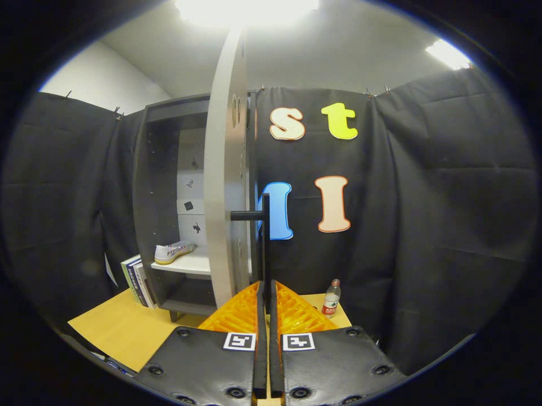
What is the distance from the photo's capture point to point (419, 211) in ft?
2.130

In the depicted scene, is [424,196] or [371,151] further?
[371,151]

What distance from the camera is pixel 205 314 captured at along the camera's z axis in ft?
1.669

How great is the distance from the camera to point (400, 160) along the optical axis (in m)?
0.744

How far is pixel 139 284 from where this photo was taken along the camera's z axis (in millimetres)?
567

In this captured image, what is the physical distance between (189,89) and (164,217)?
2.642m

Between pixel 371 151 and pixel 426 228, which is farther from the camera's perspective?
pixel 371 151

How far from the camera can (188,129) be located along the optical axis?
740 mm

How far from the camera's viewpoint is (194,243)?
783 millimetres

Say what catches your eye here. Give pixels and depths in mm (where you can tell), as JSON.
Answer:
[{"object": "white cabinet door", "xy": [224, 186]}, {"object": "white canvas shoe", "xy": [172, 252], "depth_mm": 556}]

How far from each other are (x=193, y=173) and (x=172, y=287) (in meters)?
0.587

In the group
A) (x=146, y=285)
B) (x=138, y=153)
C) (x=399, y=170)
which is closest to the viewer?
(x=138, y=153)

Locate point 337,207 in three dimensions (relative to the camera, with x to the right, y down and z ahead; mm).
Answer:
(332, 22, 878)

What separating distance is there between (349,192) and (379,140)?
388 mm

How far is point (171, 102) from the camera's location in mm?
463

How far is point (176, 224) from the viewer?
0.751m

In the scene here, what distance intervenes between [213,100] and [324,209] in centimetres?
83.9

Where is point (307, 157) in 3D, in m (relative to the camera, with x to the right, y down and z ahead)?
(0.185, -0.264, 0.895)
